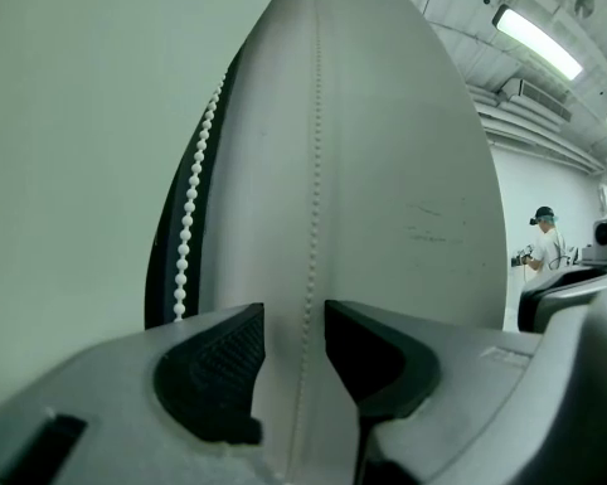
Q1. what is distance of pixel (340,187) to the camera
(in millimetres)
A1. It's 121 millimetres away.

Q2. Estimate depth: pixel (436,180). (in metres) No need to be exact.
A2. I'd say 0.12 metres.

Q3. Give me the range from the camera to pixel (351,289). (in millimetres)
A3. Close to 123 millimetres.

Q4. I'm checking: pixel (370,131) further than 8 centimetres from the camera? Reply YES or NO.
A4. YES

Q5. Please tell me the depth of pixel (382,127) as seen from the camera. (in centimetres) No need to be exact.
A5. 12 centimetres or so.

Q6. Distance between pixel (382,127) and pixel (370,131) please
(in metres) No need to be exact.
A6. Best guess: 0.01 metres.

